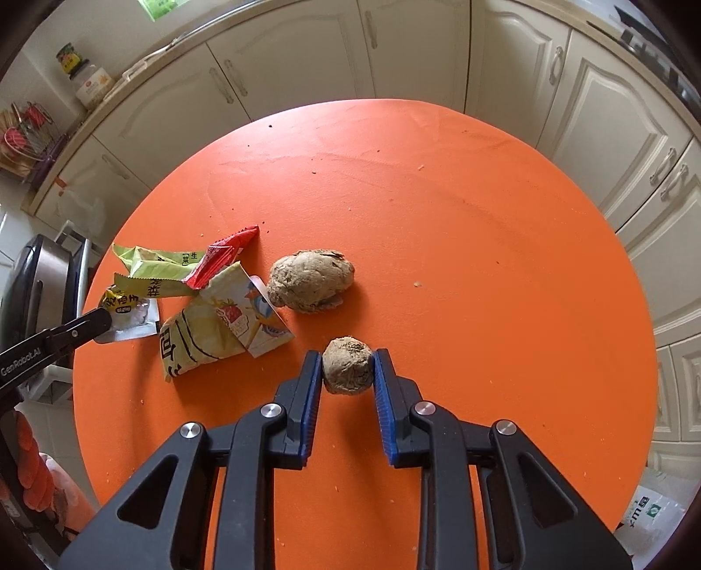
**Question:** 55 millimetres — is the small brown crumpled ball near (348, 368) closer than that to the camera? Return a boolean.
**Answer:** False

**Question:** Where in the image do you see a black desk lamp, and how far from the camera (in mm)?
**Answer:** Not in the image.

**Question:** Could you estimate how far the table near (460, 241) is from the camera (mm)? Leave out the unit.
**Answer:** 145

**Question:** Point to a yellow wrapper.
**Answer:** (202, 347)

